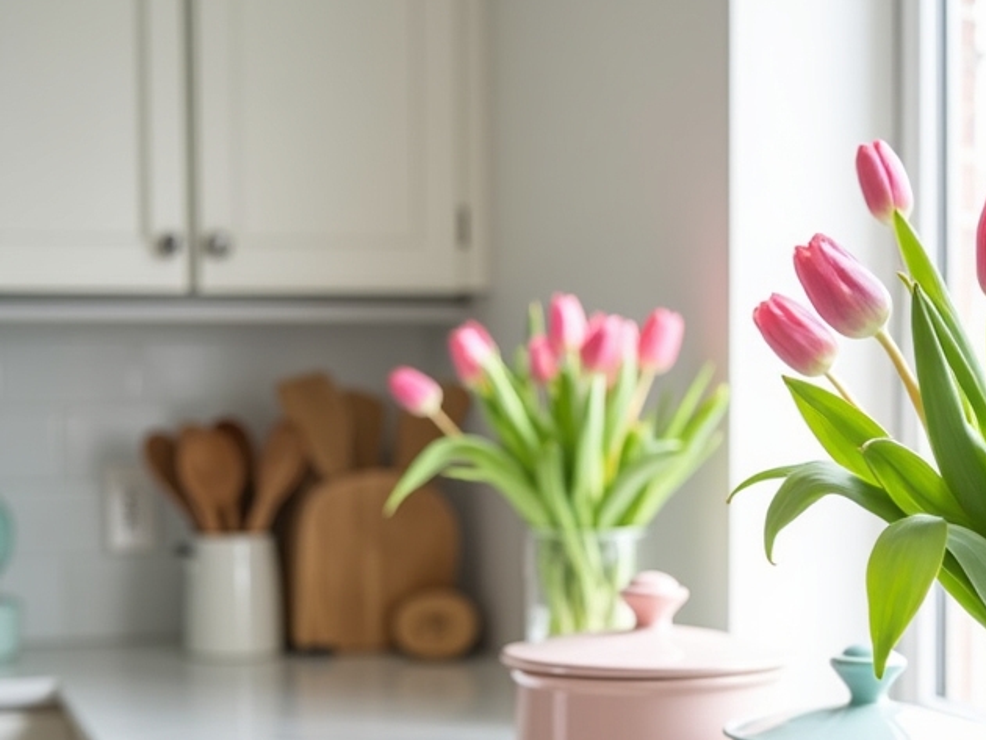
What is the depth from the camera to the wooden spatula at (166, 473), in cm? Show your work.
Edge pixels: (171, 432), (194, 527)
Actual size across the view ≈ 15.4 cm
Size in the image = √((194 - 171)² + (527 - 432)²) = 98 px
Focal length ≈ 1910 px
Distance = focal length × actual size / size in the image = 1910 × 15.4 / 98 = 300.1 cm
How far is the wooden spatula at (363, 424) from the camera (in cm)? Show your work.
Edge pixels: (360, 390), (370, 468)
Actual size across the view ≈ 12.7 cm
Size in the image = √((370 - 360)² + (468 - 390)²) = 79 px
Distance = focal length × actual size / size in the image = 1910 × 12.7 / 79 = 307.1 cm
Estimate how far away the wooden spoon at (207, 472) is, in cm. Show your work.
Edge pixels: (212, 425), (212, 533)
Actual size across the view ≈ 17.0 cm
Size in the image = 533 - 425 = 108 px
Distance = focal length × actual size / size in the image = 1910 × 17.0 / 108 = 300.6 cm
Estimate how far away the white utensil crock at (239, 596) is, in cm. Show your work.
Edge pixels: (234, 532), (234, 660)
Actual size across the view ≈ 19.6 cm
Size in the image = 660 - 532 = 128 px
Distance = focal length × actual size / size in the image = 1910 × 19.6 / 128 = 292.5 cm
